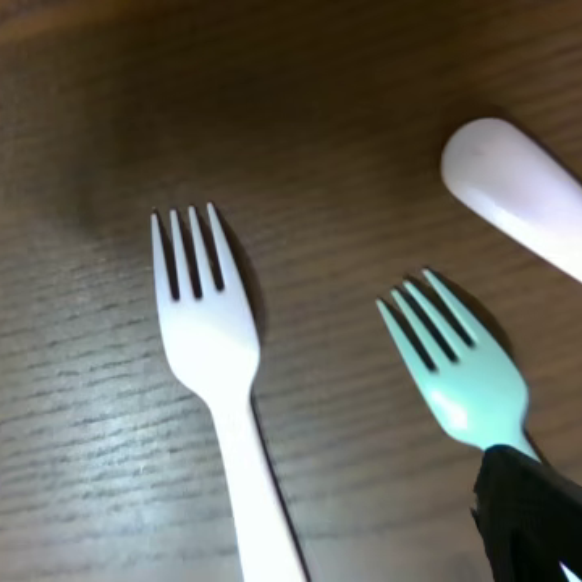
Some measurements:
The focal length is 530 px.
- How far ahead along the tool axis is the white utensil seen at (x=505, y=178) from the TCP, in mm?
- 67 mm.
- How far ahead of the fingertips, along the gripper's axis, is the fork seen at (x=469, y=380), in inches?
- 1.9 in.
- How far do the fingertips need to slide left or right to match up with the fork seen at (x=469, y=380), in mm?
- Right by 65 mm.
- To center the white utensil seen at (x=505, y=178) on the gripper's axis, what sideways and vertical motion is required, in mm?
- Right by 73 mm and up by 40 mm.
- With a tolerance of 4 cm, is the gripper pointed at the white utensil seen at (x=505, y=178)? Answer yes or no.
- No.
